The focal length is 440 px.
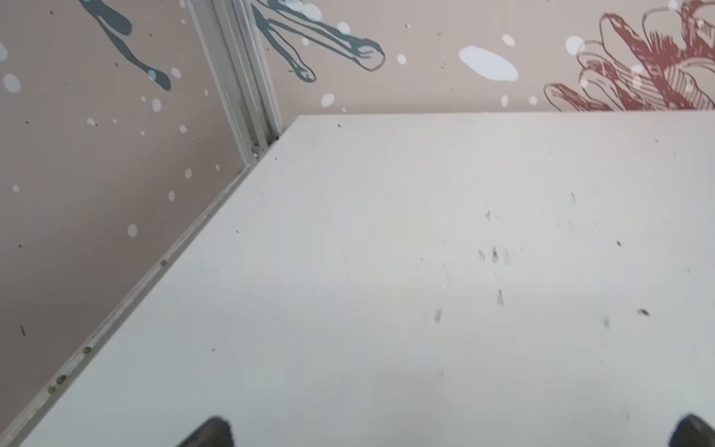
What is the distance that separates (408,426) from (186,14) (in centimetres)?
41.8

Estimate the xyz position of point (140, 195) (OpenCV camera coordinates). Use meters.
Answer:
(-0.179, -0.025, 0.427)

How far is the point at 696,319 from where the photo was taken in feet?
0.734

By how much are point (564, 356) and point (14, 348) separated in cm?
34.4

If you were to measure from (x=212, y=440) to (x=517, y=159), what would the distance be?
343mm

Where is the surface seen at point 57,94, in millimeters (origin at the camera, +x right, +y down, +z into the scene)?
(-205, -88, 357)

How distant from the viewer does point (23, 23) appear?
1.093 ft

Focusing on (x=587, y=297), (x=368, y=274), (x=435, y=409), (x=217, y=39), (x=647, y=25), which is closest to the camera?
(x=435, y=409)

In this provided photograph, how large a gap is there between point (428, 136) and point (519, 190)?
12.8cm

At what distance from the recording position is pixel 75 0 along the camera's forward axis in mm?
362

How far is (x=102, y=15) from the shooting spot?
383 mm

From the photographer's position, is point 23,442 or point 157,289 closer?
point 23,442

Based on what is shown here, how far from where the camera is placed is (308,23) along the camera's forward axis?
0.479 meters

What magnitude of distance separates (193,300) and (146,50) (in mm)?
225

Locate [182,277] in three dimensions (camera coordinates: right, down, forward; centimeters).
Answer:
(-11.7, 3.3, 34.8)

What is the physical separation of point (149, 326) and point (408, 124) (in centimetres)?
28.7

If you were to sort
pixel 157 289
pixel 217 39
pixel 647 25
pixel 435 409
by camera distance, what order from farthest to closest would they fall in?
pixel 217 39 → pixel 647 25 → pixel 157 289 → pixel 435 409

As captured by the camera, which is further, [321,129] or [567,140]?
[321,129]

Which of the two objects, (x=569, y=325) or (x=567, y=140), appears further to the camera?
(x=567, y=140)

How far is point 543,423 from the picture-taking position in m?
0.207

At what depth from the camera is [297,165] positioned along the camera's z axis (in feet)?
1.448

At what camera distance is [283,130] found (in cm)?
55.9

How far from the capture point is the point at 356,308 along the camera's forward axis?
28.9 centimetres
